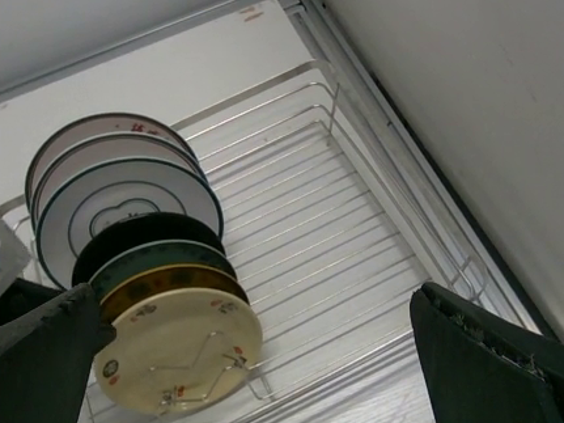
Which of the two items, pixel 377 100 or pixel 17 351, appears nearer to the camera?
pixel 17 351

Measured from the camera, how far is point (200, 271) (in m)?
0.44

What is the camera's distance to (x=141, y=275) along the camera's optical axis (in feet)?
1.36

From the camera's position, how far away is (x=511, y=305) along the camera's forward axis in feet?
1.74

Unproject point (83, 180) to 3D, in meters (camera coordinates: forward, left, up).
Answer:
(0.444, 0.175, 0.028)

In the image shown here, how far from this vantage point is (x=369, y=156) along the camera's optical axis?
0.62 m

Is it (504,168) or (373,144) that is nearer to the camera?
(504,168)

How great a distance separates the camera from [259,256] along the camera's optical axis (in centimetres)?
57.5

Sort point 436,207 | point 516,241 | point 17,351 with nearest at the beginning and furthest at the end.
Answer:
point 17,351 → point 516,241 → point 436,207

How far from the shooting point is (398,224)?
0.57m

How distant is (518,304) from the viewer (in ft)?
1.75

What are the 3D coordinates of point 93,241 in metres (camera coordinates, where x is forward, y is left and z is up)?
(0.445, 0.166, -0.026)

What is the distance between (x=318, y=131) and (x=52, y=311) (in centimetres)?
55.5

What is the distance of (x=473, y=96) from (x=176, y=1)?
0.51 meters

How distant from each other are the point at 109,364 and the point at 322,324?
0.21 meters

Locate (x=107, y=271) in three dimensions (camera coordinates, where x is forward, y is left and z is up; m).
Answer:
(0.427, 0.147, -0.051)

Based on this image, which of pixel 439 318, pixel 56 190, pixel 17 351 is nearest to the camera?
pixel 17 351

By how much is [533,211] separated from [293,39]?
0.41 m

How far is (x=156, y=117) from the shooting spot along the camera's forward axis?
27.22 inches

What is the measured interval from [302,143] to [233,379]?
298mm

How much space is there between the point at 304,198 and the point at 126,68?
350mm

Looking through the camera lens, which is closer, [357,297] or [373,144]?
[357,297]

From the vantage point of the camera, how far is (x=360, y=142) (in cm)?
63.2
